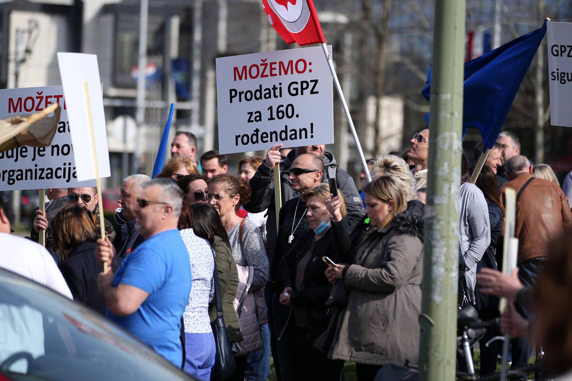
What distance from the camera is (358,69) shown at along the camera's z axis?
182ft

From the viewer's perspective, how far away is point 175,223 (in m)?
9.59

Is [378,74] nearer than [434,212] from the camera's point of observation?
No

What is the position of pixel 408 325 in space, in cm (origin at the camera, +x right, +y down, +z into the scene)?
(74, 82, 1021)

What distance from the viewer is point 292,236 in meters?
12.8

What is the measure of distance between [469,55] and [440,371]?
4272 centimetres

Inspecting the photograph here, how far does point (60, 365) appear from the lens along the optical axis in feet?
23.0

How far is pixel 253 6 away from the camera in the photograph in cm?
7052

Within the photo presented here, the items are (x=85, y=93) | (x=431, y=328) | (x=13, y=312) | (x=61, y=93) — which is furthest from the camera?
(x=61, y=93)

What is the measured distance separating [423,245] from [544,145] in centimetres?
3847

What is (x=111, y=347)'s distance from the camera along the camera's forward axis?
7.53 m

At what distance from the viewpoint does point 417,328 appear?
402 inches

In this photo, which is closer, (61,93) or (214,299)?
(214,299)

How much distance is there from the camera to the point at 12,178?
14382 millimetres

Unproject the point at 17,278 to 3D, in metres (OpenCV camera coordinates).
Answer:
(-1.22, 0.40, 7.67)

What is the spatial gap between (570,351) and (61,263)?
725 centimetres

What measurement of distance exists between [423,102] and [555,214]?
60536 mm

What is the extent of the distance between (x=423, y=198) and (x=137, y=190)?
7.31 feet

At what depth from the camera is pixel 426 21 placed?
5069 centimetres

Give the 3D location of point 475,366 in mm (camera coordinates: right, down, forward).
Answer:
(1971, 1825, 17510)

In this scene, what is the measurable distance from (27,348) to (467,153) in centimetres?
1452

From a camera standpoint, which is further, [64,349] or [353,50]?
[353,50]

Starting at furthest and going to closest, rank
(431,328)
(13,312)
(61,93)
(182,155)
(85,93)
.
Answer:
(182,155) → (61,93) → (85,93) → (431,328) → (13,312)
